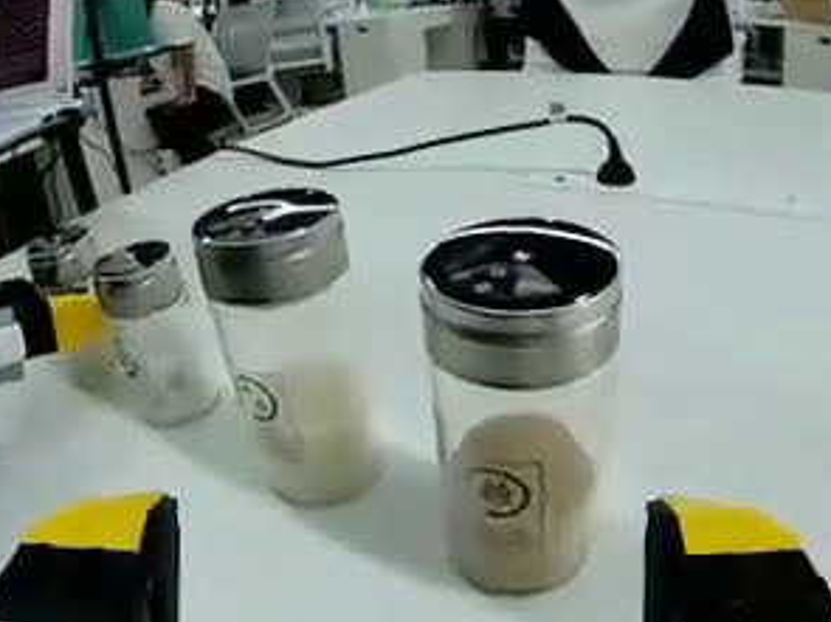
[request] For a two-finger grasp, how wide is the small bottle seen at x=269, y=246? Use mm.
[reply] roughly 46 millimetres
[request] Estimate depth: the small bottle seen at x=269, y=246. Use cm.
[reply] 18.4 centimetres or so.
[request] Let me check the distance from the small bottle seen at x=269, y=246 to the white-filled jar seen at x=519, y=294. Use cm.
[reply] Estimated: 8.5 centimetres.
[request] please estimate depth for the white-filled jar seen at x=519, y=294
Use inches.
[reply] Estimated at 5.5 inches.
